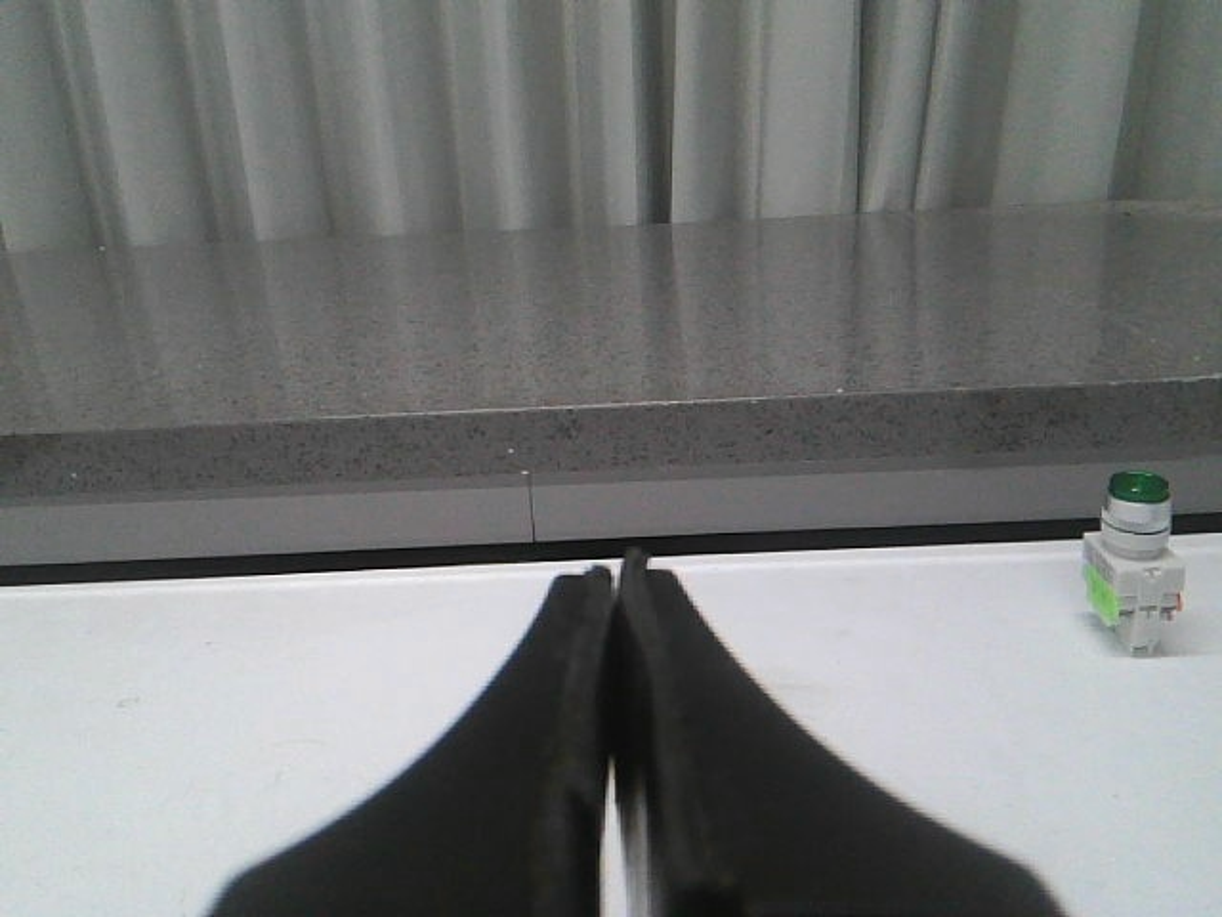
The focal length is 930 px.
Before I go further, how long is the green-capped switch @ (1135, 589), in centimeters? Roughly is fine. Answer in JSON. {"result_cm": 9}
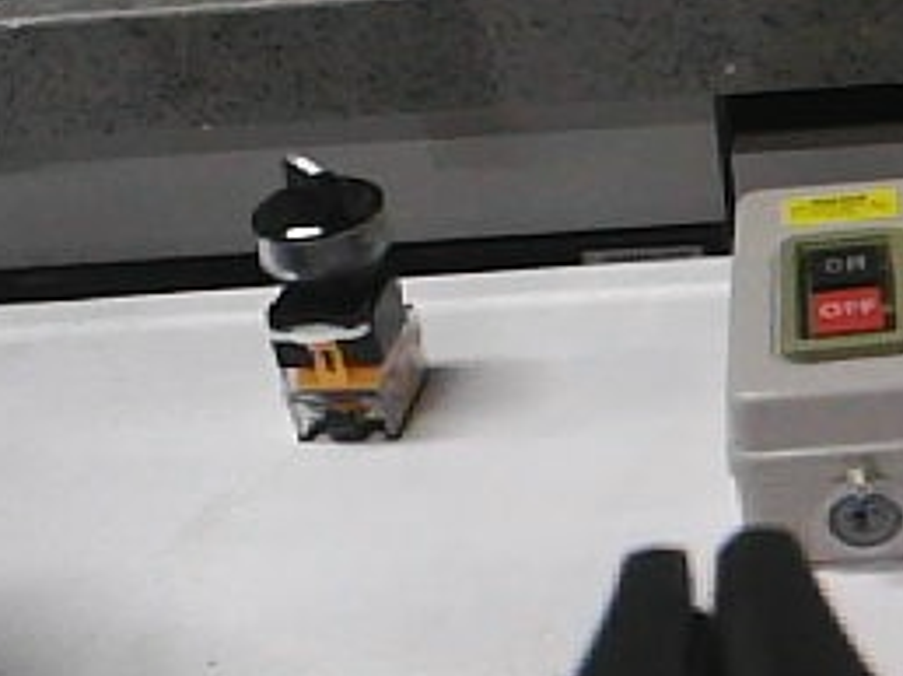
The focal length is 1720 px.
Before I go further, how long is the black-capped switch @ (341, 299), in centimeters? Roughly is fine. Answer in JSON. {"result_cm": 8}
